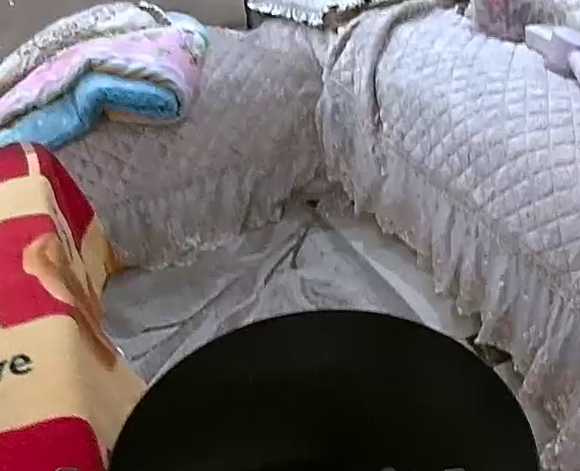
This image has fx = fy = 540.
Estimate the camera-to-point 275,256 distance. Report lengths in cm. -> 116.4
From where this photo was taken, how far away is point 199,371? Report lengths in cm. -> 28.8
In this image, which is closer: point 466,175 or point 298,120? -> point 466,175
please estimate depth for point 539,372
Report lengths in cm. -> 66.2
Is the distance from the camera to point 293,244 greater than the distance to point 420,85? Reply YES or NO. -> YES
